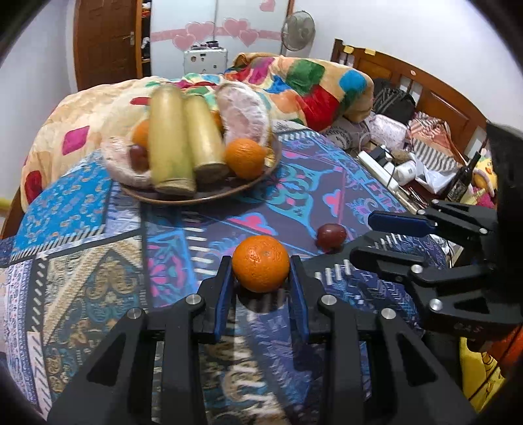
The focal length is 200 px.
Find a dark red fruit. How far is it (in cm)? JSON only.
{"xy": [331, 236], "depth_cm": 14.7}
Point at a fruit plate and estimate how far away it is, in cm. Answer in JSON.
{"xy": [273, 157], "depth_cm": 20.1}
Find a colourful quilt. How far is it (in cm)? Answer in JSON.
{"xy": [307, 92], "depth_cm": 58.9}
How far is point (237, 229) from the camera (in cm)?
16.0
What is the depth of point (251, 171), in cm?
16.4
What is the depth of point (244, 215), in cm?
17.1
